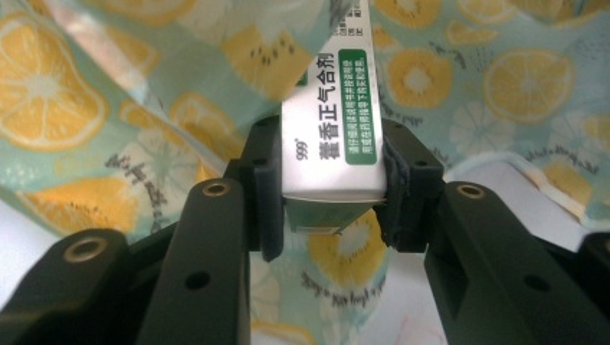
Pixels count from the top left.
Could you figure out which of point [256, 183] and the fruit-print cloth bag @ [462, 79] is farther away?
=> The fruit-print cloth bag @ [462, 79] is further away.
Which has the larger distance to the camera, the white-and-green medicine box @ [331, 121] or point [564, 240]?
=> My answer is point [564, 240].
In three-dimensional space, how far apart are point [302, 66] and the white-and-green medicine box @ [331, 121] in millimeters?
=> That's roughly 16 millimetres.
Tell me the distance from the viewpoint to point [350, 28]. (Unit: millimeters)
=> Around 87 millimetres.
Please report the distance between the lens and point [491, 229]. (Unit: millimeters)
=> Roughly 65 millimetres from the viewpoint.
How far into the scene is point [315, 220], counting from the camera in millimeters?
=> It's 107 millimetres away.
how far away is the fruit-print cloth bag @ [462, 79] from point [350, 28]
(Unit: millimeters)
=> Somewhere around 154 millimetres.
